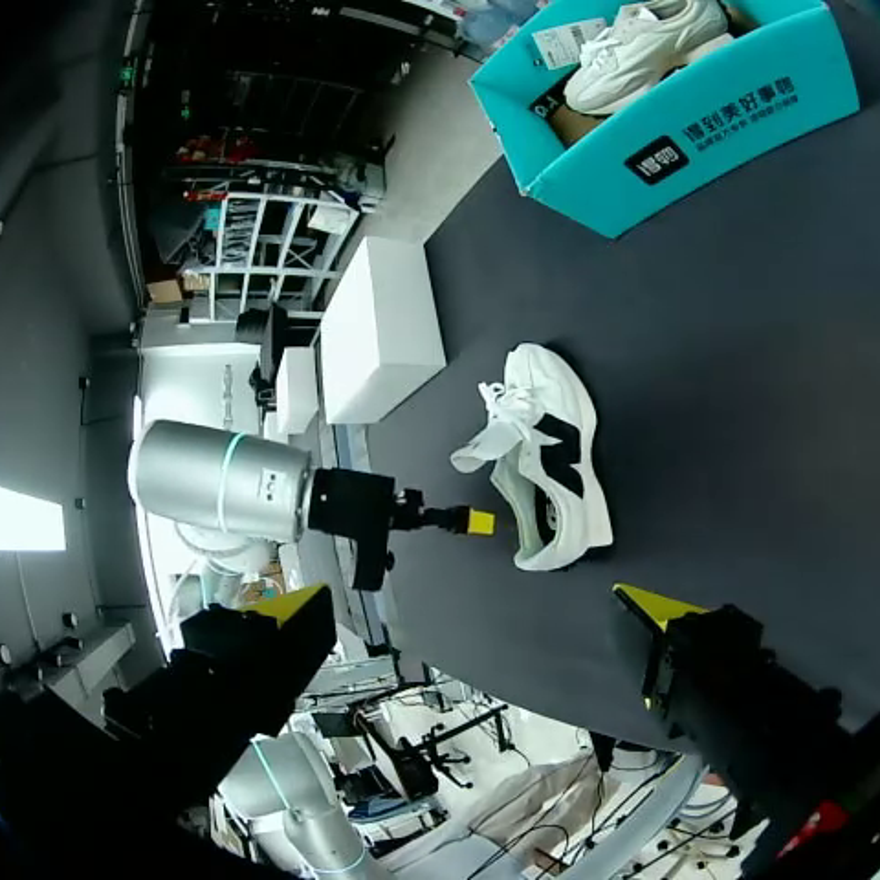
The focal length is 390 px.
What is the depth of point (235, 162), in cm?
209.4
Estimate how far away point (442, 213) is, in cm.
206.8
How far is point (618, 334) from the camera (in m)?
0.42
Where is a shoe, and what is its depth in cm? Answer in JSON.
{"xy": [543, 413], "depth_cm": 45.6}
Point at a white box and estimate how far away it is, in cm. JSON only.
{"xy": [380, 330], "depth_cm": 65.1}
